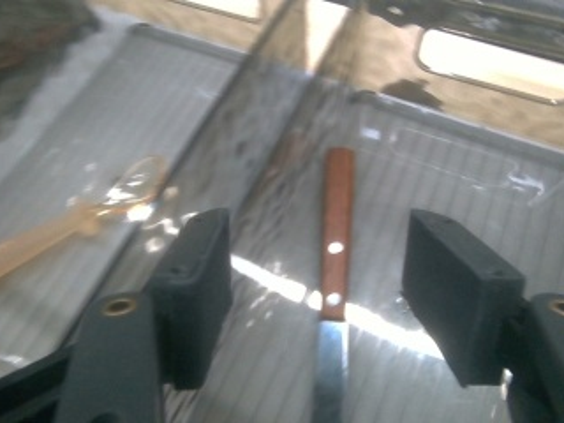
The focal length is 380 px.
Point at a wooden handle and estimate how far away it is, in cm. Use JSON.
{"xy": [339, 159], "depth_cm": 22.2}
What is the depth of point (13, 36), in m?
0.237
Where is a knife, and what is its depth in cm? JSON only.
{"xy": [332, 367], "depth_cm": 18.4}
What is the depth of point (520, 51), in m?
0.194
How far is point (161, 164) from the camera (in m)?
0.245
